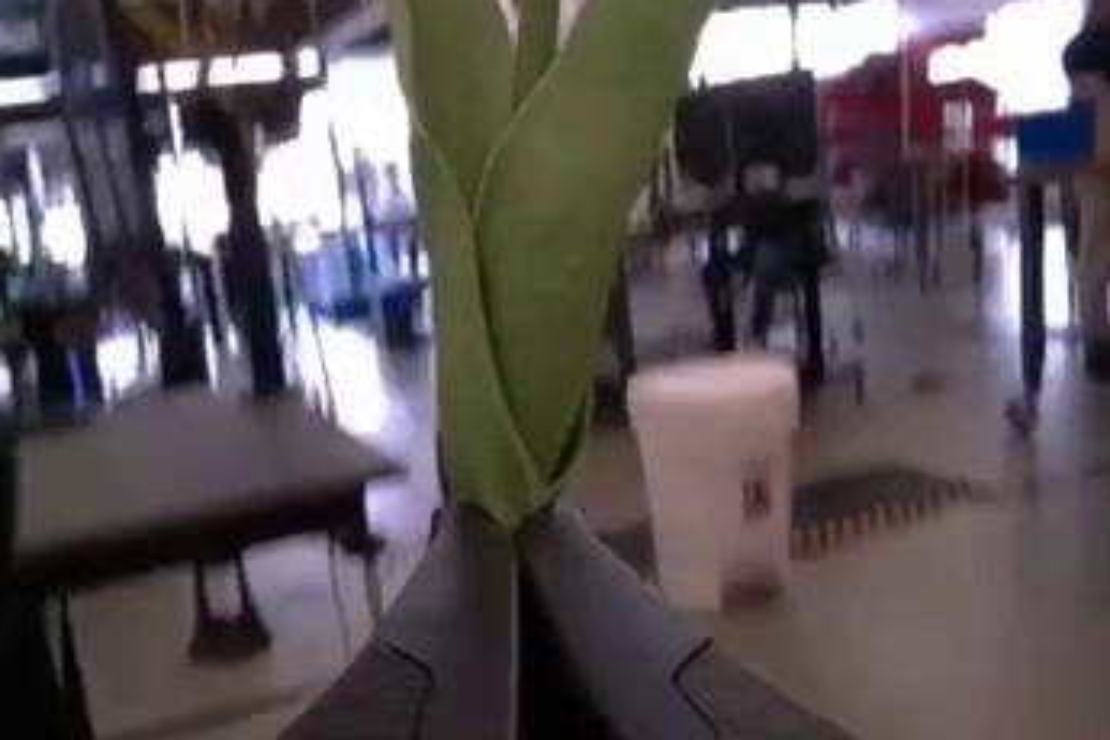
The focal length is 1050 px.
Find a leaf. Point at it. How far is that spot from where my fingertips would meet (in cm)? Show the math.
Where the fingertips would meet: at (517, 549), depth: about 10.9 cm
Leaf: at (452, 40), depth: about 10.7 cm
Forward = object depth - fingertip depth = 10.7 - 10.9 = -0.2 cm
Right of the fingertips: about -0.7 cm
Down from the fingertips: about -5.3 cm
Total distance = sqrt(forward^2 + right^2 + down^2) = sqrt((-0.2)^2 + (-0.7)^2 + (-5.3)^2) = 5.3 cm
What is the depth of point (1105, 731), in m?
2.142
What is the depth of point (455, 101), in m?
0.107
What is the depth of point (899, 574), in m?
2.979
